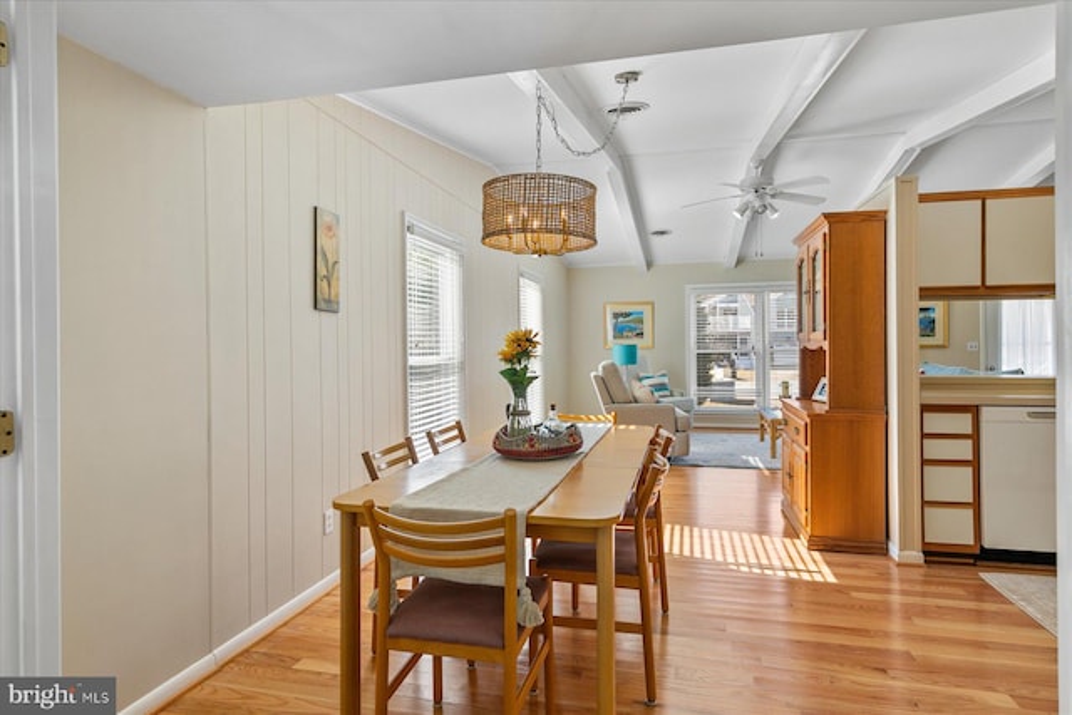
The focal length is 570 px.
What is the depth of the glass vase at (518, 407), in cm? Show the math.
Edge pixels: (516, 383), (521, 435)
Real span ≈ 23.0 cm
Span in the image = √((521 − 516)² + (435 − 383)²) = 52 px
Distance = focal length × real span / span in the image = 570 × 23.0 / 52 = 252.1 cm
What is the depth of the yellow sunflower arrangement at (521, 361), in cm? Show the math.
Edge pixels: (520, 328), (516, 395)
Real span ≈ 28.0 cm
Span in the image = √((520 − 516)² + (395 − 328)²) = 67 px
Distance = focal length × real span / span in the image = 570 × 28.0 / 67 = 238.2 cm
